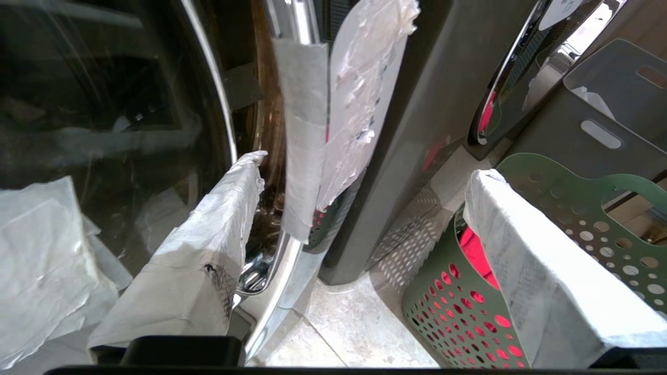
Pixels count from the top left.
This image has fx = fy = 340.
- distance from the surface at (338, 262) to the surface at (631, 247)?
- The distance separating the surface at (338, 262) and the surface at (631, 247) is roughly 0.431 m.
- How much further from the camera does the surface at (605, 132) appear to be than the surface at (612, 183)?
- Subtracting the depth of the surface at (612, 183) from that of the surface at (605, 132) gives 0.172 m.
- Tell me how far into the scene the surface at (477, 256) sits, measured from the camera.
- The estimated depth of the surface at (477, 256) from the camera is 0.560 m.
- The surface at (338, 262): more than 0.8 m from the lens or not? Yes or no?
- No
